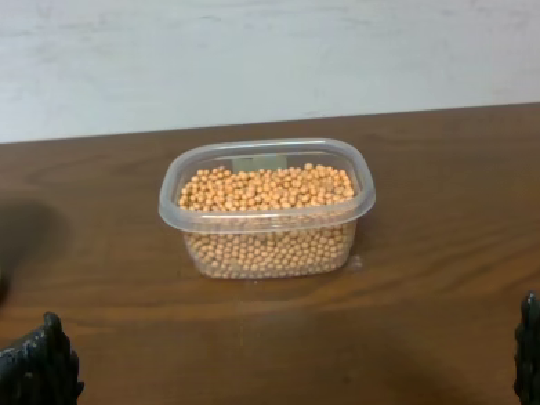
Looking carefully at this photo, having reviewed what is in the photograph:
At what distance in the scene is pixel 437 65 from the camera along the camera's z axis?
1.914ft

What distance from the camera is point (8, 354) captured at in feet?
0.280

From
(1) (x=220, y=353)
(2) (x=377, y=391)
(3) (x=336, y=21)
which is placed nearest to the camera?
(2) (x=377, y=391)

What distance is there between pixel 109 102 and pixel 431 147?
1.342ft

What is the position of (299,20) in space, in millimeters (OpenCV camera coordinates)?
(36, -223, 543)

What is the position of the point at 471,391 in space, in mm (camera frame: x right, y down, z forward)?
(118, 111, 259)

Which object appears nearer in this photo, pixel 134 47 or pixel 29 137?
pixel 134 47

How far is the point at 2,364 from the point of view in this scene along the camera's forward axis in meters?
0.082

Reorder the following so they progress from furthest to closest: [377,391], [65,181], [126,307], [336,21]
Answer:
1. [336,21]
2. [65,181]
3. [126,307]
4. [377,391]

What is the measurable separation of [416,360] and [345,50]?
1.342 feet

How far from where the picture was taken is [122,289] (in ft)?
1.163

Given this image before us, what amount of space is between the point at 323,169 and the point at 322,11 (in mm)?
259

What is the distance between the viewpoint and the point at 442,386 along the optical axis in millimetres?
264

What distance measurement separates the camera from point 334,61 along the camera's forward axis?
0.573 m

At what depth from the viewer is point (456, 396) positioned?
0.258 metres

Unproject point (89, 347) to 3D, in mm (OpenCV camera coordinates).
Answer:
(-122, 98, 308)

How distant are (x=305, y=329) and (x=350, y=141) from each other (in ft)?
0.979

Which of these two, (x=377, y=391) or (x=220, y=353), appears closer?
(x=377, y=391)

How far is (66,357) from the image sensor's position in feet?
0.327

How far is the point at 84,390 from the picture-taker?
28.0 cm

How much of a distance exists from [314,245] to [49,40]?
1.412ft

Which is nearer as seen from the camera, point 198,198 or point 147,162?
point 198,198

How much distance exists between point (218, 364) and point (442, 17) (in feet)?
1.619
